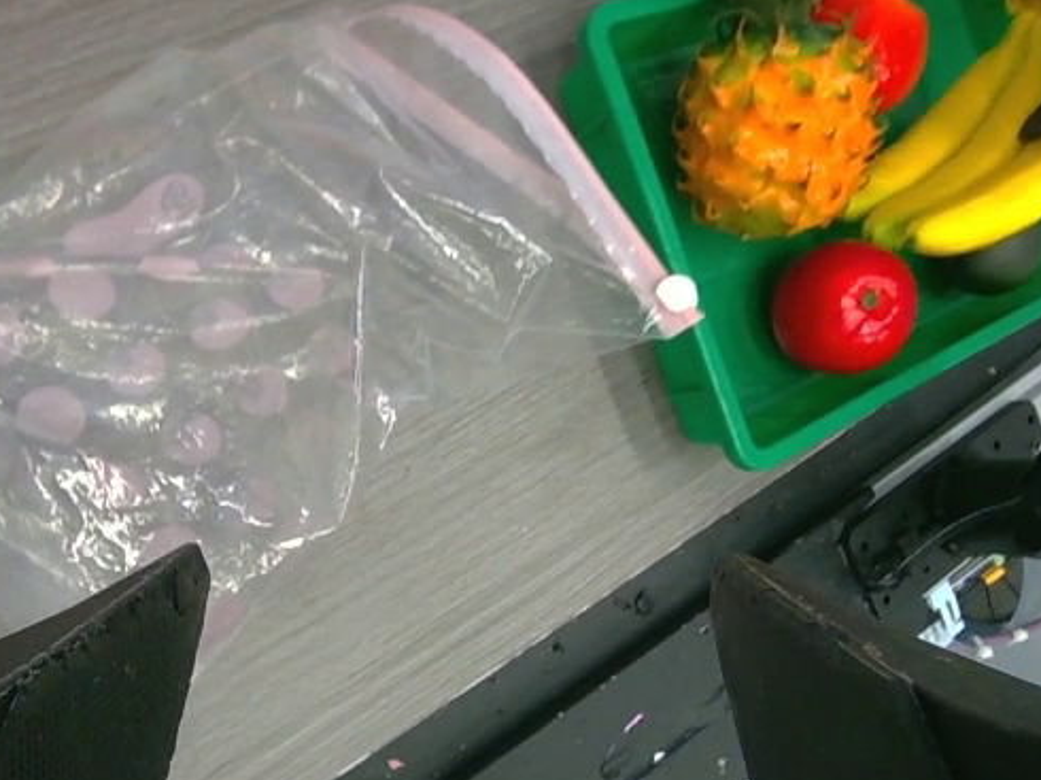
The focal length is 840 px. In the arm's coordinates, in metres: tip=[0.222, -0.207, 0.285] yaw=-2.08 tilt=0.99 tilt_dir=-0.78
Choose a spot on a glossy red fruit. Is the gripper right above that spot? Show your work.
Glossy red fruit: at (846, 304)
Where the gripper would land: (264, 528)
Error right in the image ≈ 0.297 m
Error up in the image ≈ 0.120 m
Image right, in the arm's axes = (cos(yaw), sin(yaw)) = (cos(-2.08), sin(-2.08)) = (-0.487, -0.873)
Image up, in the arm's axes = (-sin(yaw), cos(yaw)) = (0.873, -0.487)
Move = error right × image right + error up × image up = 0.297 × (-0.487, -0.873) + 0.120 × (0.873, -0.487) = (-0.040, -0.318) m
New position = tip + move = (0.222, -0.207) + (-0.040, -0.318) = (0.182, -0.525) m
Length of the move = √((-0.040)² + (-0.318)²) = 0.321 m
Lined up (within 0.02 m)? 0.321 ≥ 0.02, so no
